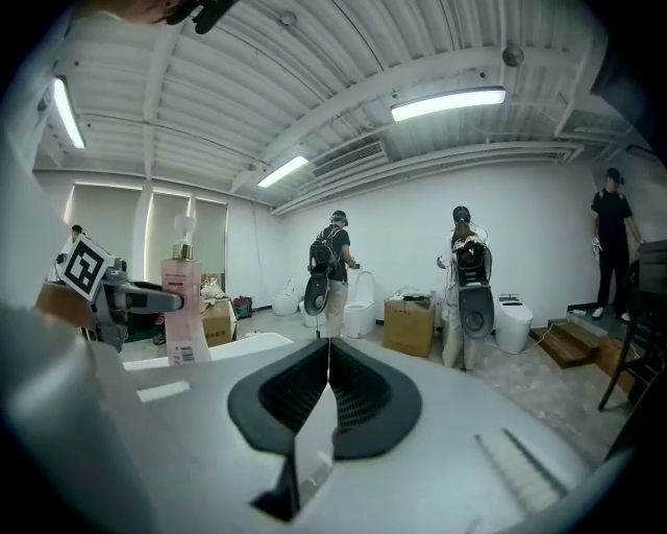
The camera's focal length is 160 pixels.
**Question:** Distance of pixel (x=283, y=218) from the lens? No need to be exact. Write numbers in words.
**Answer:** thirteen feet

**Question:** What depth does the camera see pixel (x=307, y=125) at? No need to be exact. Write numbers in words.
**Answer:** five feet

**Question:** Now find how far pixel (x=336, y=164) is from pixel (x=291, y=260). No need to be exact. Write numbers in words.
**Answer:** eight feet

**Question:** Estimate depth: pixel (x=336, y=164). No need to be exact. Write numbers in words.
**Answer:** seven feet

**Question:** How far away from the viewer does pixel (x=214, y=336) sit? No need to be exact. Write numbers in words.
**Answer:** five feet

